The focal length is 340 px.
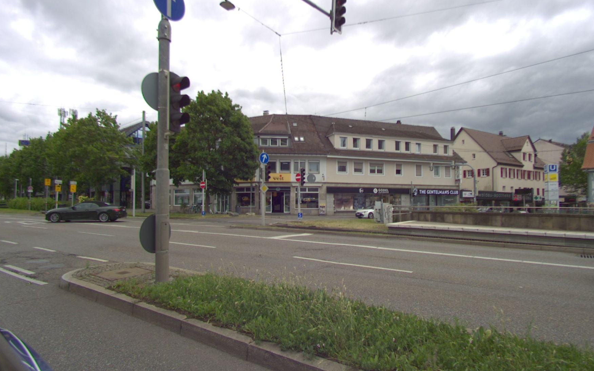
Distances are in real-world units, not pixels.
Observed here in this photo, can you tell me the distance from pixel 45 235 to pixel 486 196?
49892mm

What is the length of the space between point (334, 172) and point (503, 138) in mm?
39759

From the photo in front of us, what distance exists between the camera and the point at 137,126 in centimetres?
6012

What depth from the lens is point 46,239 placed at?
13.9 metres

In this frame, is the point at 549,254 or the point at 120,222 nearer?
the point at 549,254

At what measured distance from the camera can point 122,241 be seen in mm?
13414

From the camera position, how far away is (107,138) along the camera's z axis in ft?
152

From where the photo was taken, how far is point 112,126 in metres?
48.4

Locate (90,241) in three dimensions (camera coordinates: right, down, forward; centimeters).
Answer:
(-823, 216, 1346)

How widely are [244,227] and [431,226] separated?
11.3 meters

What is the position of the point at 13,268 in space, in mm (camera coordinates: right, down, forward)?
(-6570, 1869, 7834)

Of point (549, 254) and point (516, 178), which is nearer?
point (549, 254)

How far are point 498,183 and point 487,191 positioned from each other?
1.82 m

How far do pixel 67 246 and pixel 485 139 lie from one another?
6006 centimetres

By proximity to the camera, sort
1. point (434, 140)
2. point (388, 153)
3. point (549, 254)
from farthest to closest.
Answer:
point (434, 140), point (388, 153), point (549, 254)

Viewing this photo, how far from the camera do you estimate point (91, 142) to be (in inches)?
1950

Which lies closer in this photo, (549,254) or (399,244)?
(549,254)

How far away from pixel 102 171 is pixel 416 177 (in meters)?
40.0

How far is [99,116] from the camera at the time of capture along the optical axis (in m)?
47.2

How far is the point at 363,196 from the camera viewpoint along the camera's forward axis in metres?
41.8

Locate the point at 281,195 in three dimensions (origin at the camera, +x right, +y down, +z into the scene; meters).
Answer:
(-1.79, 1.13, 38.52)

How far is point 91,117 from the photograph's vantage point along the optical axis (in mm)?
46357

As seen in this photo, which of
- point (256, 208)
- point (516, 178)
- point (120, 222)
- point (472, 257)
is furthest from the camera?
point (516, 178)
